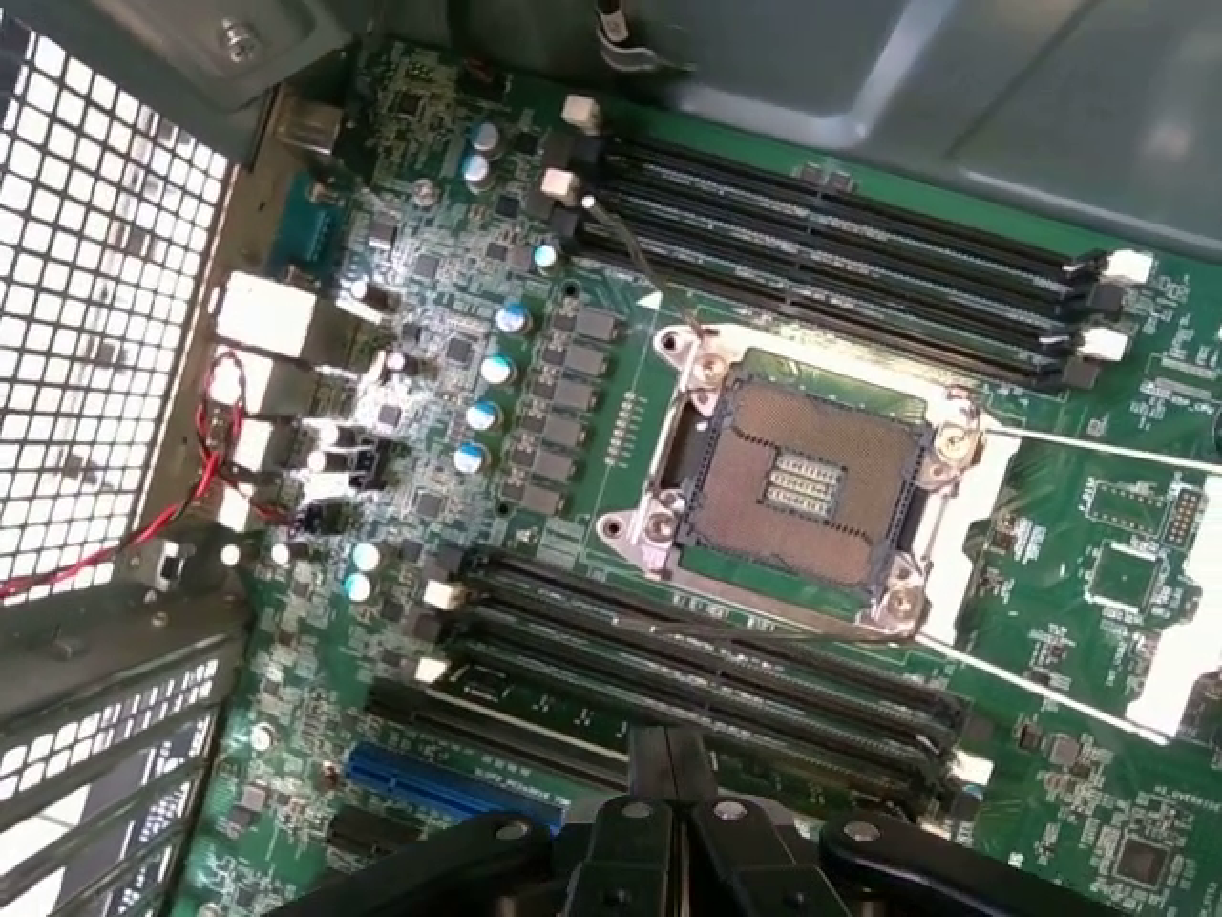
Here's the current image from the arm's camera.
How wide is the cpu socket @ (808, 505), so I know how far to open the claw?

Looks like 3.4 inches.

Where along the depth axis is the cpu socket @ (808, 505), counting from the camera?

Maybe 8.4 inches.

